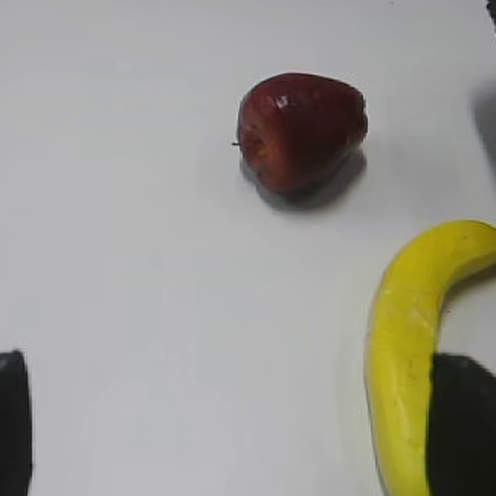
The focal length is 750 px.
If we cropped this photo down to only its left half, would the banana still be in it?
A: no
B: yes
A
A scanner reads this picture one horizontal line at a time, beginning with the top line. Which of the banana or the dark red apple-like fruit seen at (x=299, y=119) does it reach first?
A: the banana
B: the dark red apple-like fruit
B
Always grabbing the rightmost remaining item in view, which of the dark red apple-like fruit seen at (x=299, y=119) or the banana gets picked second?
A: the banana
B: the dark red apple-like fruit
B
